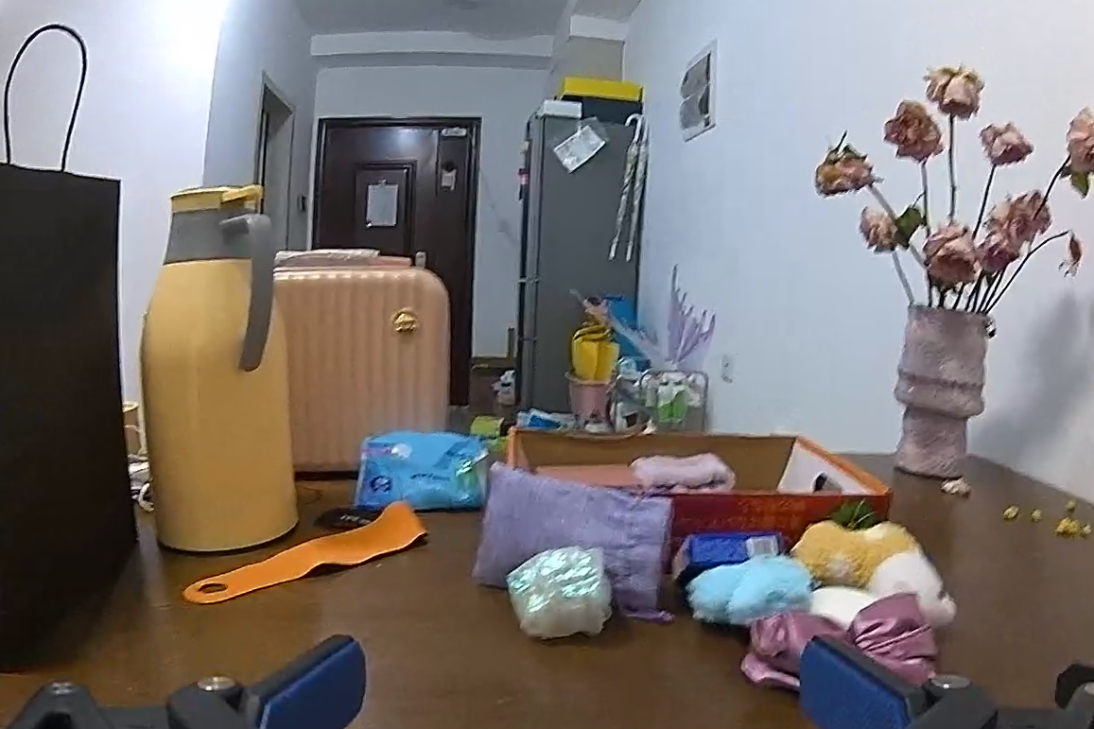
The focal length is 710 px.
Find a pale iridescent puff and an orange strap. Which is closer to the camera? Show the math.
Pale iridescent puff: at (561, 592), depth ~ 44.1 cm
Orange strap: at (305, 562), depth ~ 54.2 cm
Compare the depths: 44.1 < 54.2
Closer to the camera: pale iridescent puff
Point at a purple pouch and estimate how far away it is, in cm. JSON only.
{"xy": [570, 533], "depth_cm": 49.3}
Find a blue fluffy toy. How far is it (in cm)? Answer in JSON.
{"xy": [752, 590], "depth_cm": 45.2}
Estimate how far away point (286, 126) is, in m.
3.685
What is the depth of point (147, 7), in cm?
213.3
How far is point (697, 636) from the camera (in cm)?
46.5
